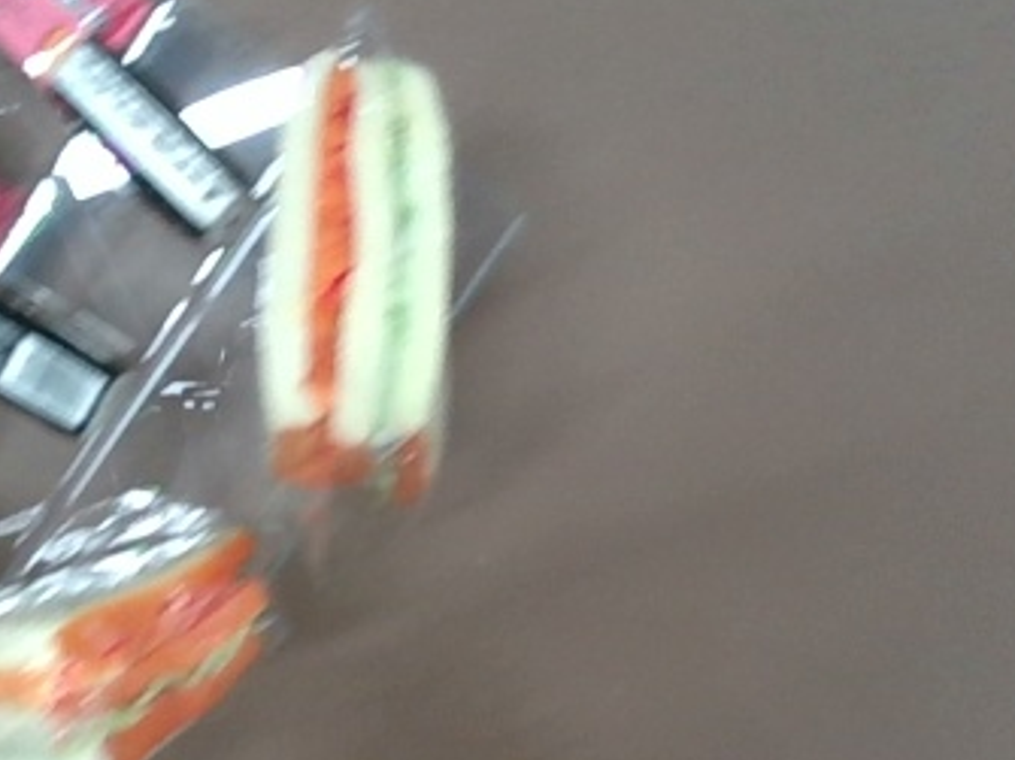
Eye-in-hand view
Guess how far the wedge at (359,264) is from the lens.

Roughly 334 mm.

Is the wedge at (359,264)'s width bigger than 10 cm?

nope

